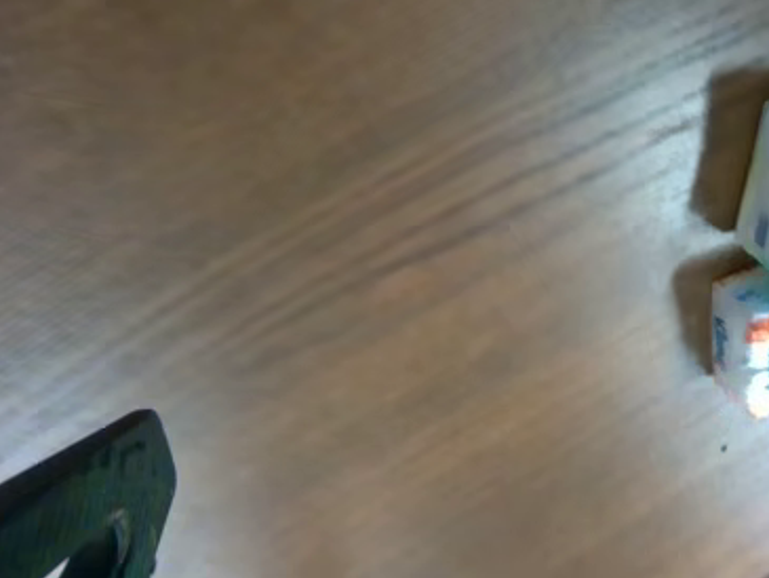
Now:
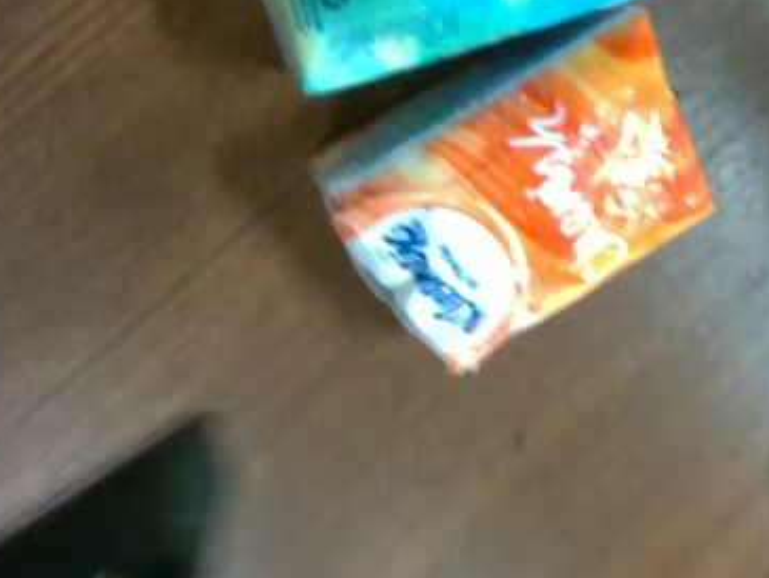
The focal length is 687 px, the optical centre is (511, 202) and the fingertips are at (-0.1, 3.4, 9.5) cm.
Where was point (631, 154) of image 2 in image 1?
out of view
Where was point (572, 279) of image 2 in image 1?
out of view
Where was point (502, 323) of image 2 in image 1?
out of view
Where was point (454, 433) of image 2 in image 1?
[698, 437]
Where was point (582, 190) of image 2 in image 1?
out of view
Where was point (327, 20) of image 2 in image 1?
out of view
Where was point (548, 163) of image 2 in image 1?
out of view
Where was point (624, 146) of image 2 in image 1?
out of view
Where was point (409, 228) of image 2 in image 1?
out of view
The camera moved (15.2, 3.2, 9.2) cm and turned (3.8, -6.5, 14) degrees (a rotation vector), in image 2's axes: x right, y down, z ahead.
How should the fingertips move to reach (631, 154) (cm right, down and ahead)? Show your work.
Same point in image 1: out of view, so can't triangulate
Estimated depth ≈ 14.4 cm
Right of the camera = (x - centre x) · depth / focal length = (631 - 511) · 14.4 / 687 = 2.5 cm
Down from the camera = (y - centre y) · depth / focal length = (154 - 202) · 14.4 / 687 = -1.0 cm
From the fingertips = (right, down, depth) - fingertips = (2.5, -1.0, 14.4) - (-0.1, 3.4, 9.5) = (2.6, -4.4, 4.9) cm
Between the fingers? no
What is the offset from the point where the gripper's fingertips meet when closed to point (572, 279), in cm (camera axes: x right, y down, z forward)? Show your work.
Same point in image 1: out of view, so can't triangulate
Estimated depth ≈ 14.7 cm
Right of the camera = (x - centre x) · depth / focal length = (572 - 511) · 14.7 / 687 = 1.3 cm
Down from the camera = (y - centre y) · depth / focal length = (279 - 202) · 14.7 / 687 = 1.6 cm
From the fingertips = (right, down, depth) - fingertips = (1.3, 1.6, 14.7) - (-0.1, 3.4, 9.5) = (1.4, -1.8, 5.2) cm
Between the fingers? no
